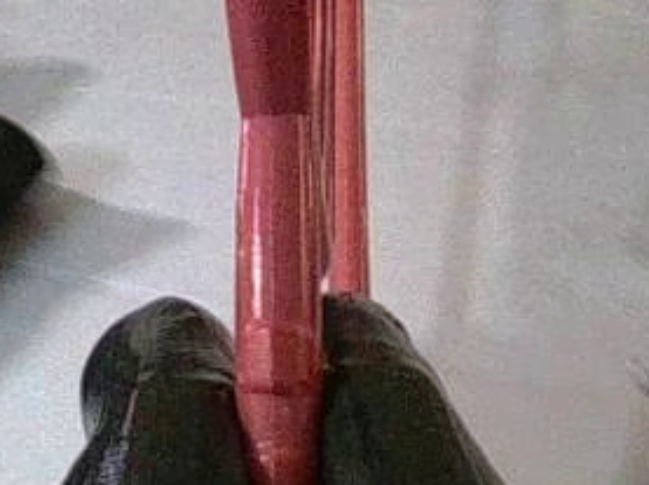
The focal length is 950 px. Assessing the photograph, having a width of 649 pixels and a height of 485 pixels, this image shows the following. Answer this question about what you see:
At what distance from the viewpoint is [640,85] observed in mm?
392

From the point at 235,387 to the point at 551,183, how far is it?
272mm

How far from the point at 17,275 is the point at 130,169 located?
67 mm

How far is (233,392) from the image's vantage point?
0.245ft

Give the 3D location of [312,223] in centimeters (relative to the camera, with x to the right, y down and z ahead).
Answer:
(-0.1, -0.1, 7.6)

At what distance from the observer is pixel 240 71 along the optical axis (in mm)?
77

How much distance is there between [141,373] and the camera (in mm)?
76

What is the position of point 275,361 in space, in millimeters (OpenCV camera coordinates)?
(-4, 9, 72)

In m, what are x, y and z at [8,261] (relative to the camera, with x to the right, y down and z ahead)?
(-0.096, 0.005, 0.275)

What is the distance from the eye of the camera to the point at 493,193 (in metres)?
0.33

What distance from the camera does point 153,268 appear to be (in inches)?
10.72

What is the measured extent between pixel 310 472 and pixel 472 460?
1.2cm

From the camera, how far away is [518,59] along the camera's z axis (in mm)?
417

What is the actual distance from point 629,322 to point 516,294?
3.0cm

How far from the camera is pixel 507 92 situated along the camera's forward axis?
1.284ft

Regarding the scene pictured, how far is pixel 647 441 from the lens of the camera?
227mm

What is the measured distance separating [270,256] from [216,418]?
13 millimetres

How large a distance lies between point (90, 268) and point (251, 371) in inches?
8.26
